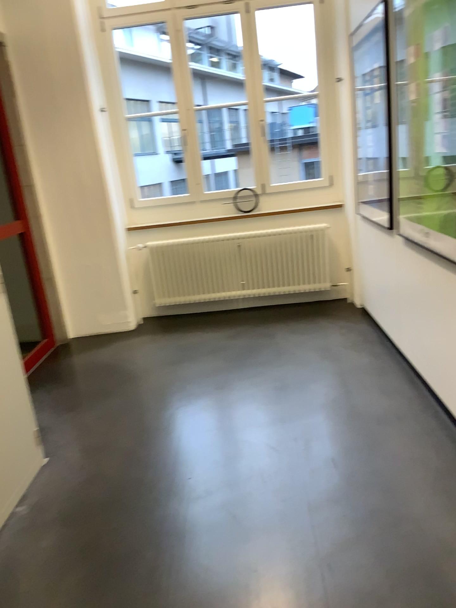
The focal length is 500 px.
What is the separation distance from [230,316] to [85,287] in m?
1.31

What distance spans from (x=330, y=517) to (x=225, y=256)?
9.48 feet

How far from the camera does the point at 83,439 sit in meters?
2.74

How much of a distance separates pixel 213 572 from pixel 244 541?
0.58 feet

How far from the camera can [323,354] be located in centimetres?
355

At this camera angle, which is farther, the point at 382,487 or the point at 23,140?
the point at 23,140

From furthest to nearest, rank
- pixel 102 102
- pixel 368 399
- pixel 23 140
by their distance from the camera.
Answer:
pixel 102 102, pixel 23 140, pixel 368 399

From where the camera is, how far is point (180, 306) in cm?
469

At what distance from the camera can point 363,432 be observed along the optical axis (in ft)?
8.28

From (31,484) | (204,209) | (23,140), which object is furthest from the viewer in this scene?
(204,209)

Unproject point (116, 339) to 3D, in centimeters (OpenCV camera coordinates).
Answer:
(-96, 37, 437)

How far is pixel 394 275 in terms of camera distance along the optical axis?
3104 mm

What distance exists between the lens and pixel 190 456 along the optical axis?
250 centimetres

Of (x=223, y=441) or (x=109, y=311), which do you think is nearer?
(x=223, y=441)

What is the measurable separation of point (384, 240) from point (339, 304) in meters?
1.39

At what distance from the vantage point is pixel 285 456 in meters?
2.41

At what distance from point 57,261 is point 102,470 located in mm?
2286

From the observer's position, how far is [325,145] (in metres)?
4.46

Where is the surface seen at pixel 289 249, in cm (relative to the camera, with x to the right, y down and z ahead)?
(57, -43, 455)

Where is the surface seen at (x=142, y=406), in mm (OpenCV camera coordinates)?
(-514, 663, 3076)

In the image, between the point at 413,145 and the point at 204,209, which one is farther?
the point at 204,209

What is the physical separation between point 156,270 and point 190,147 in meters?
1.15

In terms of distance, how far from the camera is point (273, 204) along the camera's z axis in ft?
15.1
